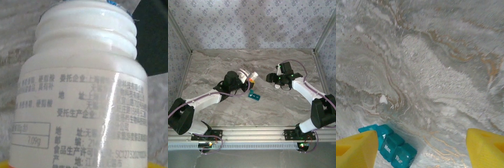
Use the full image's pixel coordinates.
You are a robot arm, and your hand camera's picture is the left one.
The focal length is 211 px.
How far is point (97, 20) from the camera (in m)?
0.06
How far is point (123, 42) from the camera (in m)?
0.07
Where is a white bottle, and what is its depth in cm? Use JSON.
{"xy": [83, 117], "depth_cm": 5.3}
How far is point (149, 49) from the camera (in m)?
0.15
